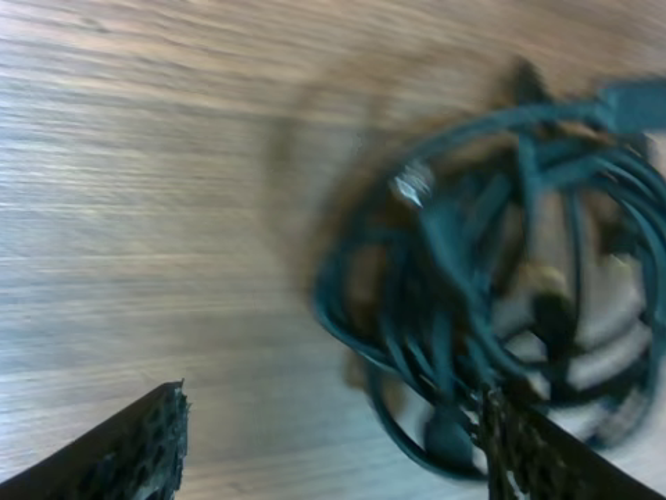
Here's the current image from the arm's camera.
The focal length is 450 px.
Prompt: Of the spot at pixel (x=637, y=474) and the spot at pixel (x=404, y=53), which is a longer way from the camera?
Response: The spot at pixel (x=637, y=474).

Prompt: How far back from the lens is the spot at pixel (x=651, y=179)?
Response: Approx. 18.4 cm.

Prompt: What's the distance from my viewpoint to the spot at pixel (x=458, y=345)?
Response: Approx. 16.6 cm.

